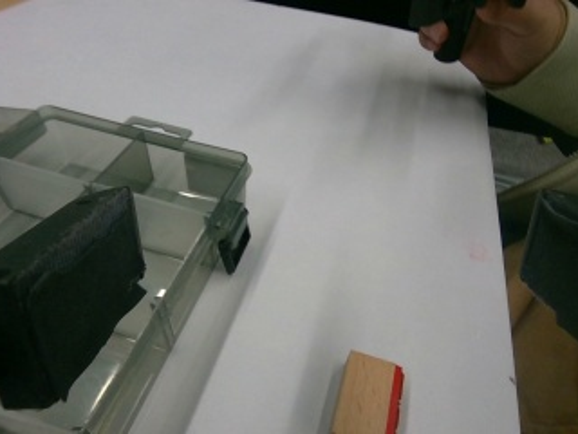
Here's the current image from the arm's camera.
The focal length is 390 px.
What's the camera depth reading for the spot at pixel x=414, y=47? A rough figure will do.

43 centimetres

how far away is the spot at pixel x=85, y=163 from the camera in this shot
A rough figure will do.

25 centimetres

distance camera the spot at pixel x=318, y=212
A rough figure will do.

25 centimetres

How far into the scene is the spot at pixel x=400, y=402, counting from the camera? A rough figure will do.

16 centimetres

Is the spot at pixel x=506, y=31 or is the spot at pixel x=147, y=161 the farther one from the camera?

the spot at pixel x=506, y=31

Estimate how far from the lens the spot at pixel x=293, y=129 is. A rough figure will do.

31 centimetres

